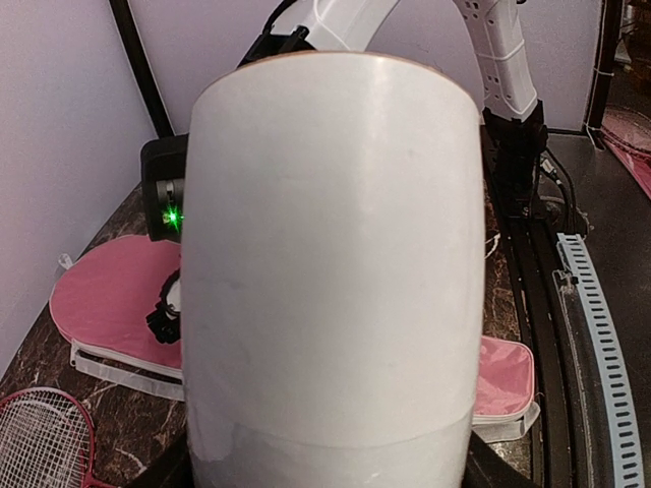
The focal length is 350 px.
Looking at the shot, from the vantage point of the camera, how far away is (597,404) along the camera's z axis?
0.24 meters

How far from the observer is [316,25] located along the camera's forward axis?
0.643ft

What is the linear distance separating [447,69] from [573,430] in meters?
0.65

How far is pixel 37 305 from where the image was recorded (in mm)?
482

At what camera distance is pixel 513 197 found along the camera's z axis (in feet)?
1.50

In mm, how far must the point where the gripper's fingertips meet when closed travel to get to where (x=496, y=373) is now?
261

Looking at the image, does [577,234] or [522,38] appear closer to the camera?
[522,38]

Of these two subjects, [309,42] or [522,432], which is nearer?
[309,42]

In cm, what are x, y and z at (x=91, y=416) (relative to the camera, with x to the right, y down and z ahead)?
(-27.0, 20.4, 32.3)

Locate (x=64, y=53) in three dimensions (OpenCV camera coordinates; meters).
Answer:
(-0.502, -0.382, 0.493)

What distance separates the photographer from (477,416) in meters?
0.26

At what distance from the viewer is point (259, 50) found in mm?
232

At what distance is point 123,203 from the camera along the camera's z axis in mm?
663

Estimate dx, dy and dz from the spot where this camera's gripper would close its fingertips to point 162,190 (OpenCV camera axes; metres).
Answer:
(-0.103, -0.090, 0.118)

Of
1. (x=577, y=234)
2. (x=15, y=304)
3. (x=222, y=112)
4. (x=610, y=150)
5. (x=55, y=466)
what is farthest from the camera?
(x=610, y=150)

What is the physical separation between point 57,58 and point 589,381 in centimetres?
95.3

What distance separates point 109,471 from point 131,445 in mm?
42

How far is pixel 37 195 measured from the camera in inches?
19.06

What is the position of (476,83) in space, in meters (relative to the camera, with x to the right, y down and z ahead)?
(0.330, -0.334, 0.617)

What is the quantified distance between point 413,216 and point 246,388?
0.03m

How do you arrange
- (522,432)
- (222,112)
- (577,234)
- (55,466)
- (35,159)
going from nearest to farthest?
(222,112), (522,432), (55,466), (577,234), (35,159)

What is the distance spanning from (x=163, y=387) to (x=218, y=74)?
0.67m

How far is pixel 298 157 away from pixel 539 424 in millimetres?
343

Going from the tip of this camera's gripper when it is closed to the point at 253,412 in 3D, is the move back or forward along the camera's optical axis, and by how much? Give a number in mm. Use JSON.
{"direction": "back", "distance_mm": 49}

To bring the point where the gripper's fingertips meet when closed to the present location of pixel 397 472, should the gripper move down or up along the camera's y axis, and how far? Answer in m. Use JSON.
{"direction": "up", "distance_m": 0.020}

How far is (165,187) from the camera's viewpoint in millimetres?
211
